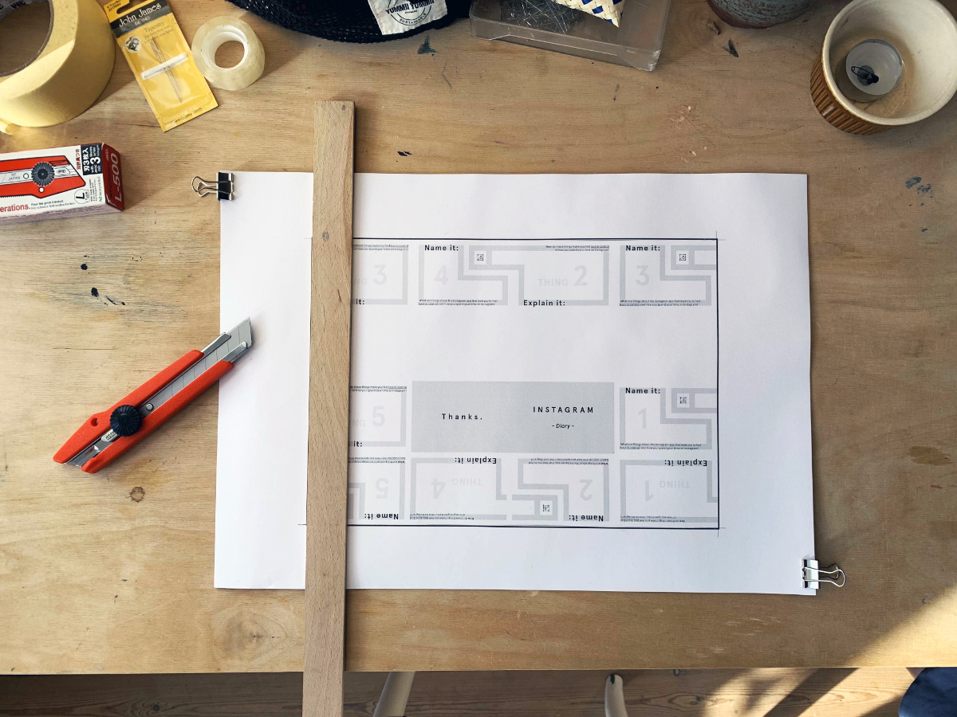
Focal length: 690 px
Question: Is the white paper sheet near x=536, y=350 at less than 700mm from the camera?
Answer: yes

Question: what is distance of the roll of clear tape near x=214, y=43 to the camera
Roughly is fine.
Answer: 496mm

Question: Is the spot at pixel x=865, y=322 in excess of 1000mm from the lens?
Answer: no

